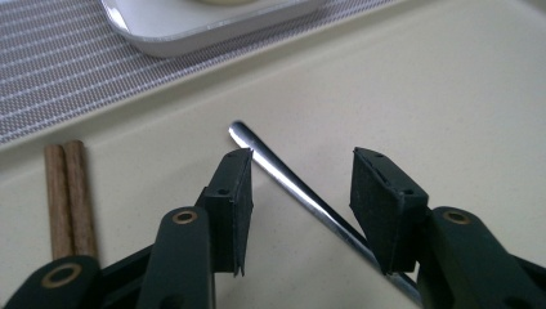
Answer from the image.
The z-distance from the camera to the point at (x=263, y=268) is four inches.
Relative to the camera, the spoon handle located at (x=290, y=184) sits at a depth of five inches.
The estimated depth of the point at (x=295, y=23) from the camera is seven inches.
The point at (x=245, y=119) lies at roughly six inches from the camera.
The camera sees the point at (x=79, y=125) at a depth of five inches.
